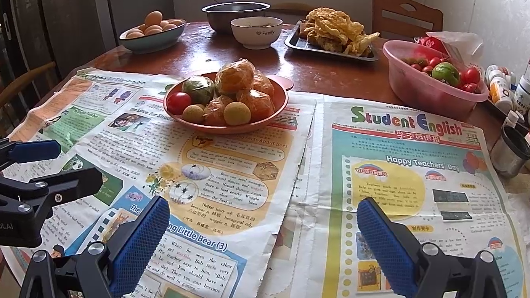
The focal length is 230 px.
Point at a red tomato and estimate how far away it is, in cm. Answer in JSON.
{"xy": [178, 101], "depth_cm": 25.2}
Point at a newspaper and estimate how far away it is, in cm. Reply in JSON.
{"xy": [398, 188], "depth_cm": 19.9}
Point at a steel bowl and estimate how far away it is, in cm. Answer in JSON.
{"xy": [235, 15], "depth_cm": 50.9}
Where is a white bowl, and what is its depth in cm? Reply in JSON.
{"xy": [256, 32], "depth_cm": 43.2}
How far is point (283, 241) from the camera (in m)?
0.165
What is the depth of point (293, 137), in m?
0.257
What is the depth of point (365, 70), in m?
0.413
